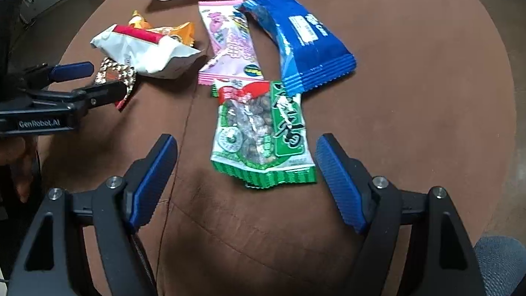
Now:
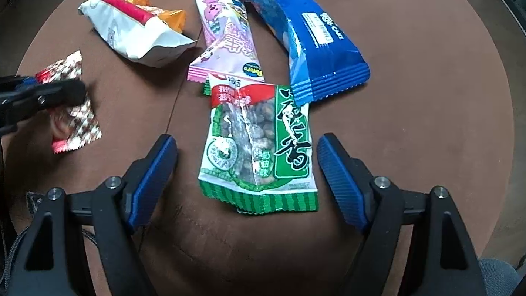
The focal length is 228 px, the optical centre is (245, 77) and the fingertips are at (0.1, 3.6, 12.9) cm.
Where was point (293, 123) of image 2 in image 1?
[286, 109]
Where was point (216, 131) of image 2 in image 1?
[224, 123]
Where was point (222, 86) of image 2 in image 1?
[226, 87]
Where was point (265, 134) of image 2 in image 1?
[265, 122]
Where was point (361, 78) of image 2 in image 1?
[348, 68]
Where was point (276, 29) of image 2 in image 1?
[272, 33]
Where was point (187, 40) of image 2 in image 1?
[196, 51]
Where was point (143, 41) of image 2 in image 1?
[160, 56]
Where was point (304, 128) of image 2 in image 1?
[296, 113]
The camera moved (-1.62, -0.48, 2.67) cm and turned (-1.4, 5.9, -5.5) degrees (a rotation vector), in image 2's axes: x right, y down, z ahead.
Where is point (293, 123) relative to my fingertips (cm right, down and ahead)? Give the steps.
In image 1: (286, 109)
Lens distortion: small
With the camera's turn undone = (286, 109) rotated by (1.4, -5.9, 5.5) degrees = (259, 106)
Shift in x = 259 − 293 = -34 px
Pixels from centre = 259 − 245 = 14 px
Depth = (focal length × move right − pixels from centre × move ahead) / shift = (228 × (-1.62) − 14 × 2.67) / (-34) = (-369.36 − 37.38) / (-34) = -406.74 / (-34) = 12.0 cm
Right of the camera = (x − centre x) × depth / focal length = (293 − 245) × 12.0 / 228 = 2.5 cm
Down from the camera = (y − centre y) × depth / focal length = (123 − 77) × 12.0 / 228 = 2.4 cm
Offset = (right, down, depth) − fingertips = (2.5, 2.4, 12.0) − (0.1, 3.6, 12.9) = (2.4, -1.2, -0.9) cm
Would the fingertips close on that exact spot? maybe
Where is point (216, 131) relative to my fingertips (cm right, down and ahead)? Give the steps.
In image 1: (224, 123)
Lens distortion: small
With the camera's turn undone = (224, 123) rotated by (1.4, -5.9, 5.5) degrees = (196, 115)
Shift in x = 196 − 216 = -20 px
Pixels from centre = 196 − 245 = -49 px
Depth = (focal length × move right − pixels from centre × move ahead) / shift = (228 × (-1.62) − (-49) × 2.67) / (-20) = (-369.36 − (-130.83)) / (-20) = -238.53 / (-20) = 11.9 cm
Right of the camera = (x − centre x) × depth / focal length = (216 − 245) × 11.9 / 228 = -1.5 cm
Down from the camera = (y − centre y) × depth / focal length = (131 − 77) × 11.9 / 228 = 2.8 cm
Offset = (right, down, depth) − fingertips = (-1.5, 2.8, 11.9) − (0.1, 3.6, 12.9) = (-1.6, -0.8, -1.0) cm
Would the fingertips close on that exact spot? yes
